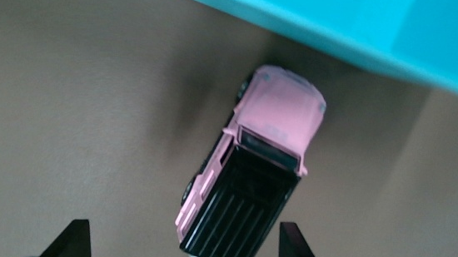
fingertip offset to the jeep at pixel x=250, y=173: 3.5 centimetres to the right / 2.2 centimetres up / 2.1 centimetres forward
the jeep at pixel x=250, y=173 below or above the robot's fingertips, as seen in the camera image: above
